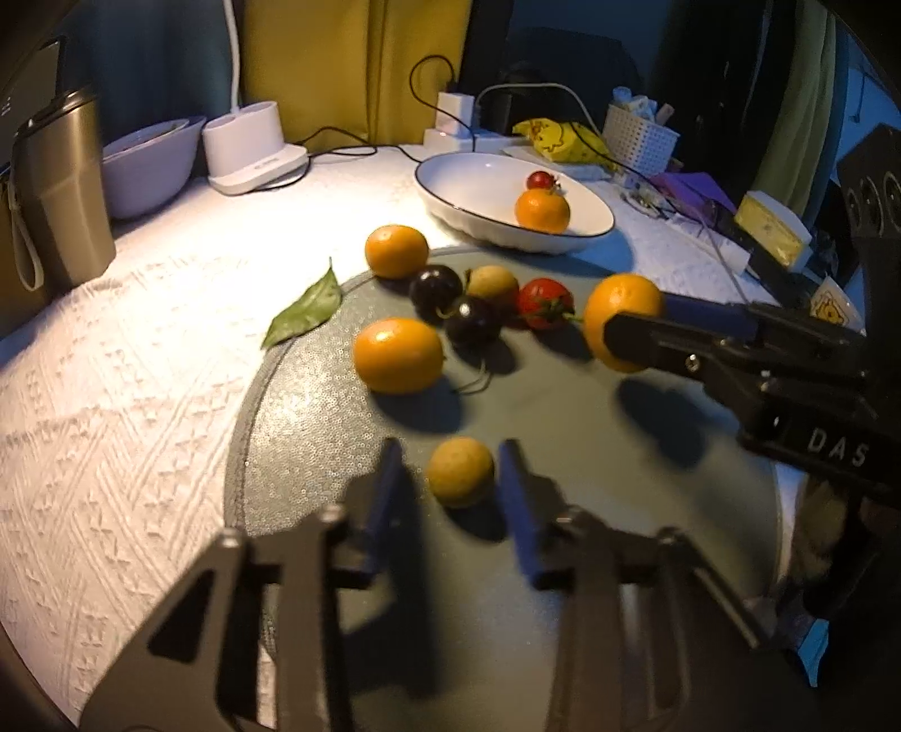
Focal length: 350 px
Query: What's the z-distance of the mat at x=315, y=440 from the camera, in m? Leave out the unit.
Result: 0.130
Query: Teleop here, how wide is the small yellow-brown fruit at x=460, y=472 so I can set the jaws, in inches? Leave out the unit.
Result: 0.9
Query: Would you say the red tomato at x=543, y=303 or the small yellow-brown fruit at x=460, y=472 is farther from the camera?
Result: red tomato
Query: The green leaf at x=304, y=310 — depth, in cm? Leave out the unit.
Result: 17.2
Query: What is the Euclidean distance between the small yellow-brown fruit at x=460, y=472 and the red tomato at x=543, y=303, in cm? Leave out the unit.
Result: 9.5
